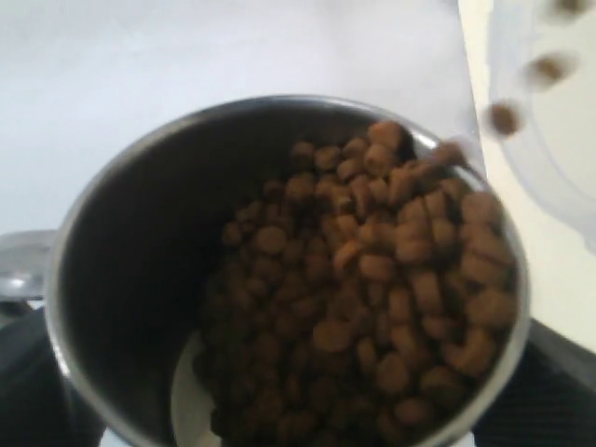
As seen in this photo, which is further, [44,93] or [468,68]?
[468,68]

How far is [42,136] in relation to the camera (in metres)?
0.31

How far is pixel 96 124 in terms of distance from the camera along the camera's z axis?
32.0 cm

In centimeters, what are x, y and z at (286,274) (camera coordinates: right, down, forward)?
(-0.2, 1.5, 9.5)

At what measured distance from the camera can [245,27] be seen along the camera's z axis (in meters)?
0.34

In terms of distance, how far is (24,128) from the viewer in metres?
0.31

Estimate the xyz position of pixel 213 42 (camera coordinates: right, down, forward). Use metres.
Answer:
(-0.059, -0.116, 0.334)

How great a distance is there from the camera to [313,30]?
0.35 meters

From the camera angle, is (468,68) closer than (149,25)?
No

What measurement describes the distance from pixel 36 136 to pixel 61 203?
0.05 m

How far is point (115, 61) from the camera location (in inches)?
12.52

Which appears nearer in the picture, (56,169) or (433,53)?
(56,169)

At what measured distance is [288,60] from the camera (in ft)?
1.15

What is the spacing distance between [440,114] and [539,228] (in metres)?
0.13

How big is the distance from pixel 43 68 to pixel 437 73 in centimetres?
29.9

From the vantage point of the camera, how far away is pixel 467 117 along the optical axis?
40.4cm

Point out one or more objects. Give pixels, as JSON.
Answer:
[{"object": "steel mug", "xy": [120, 280]}]

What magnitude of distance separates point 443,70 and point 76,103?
0.29m
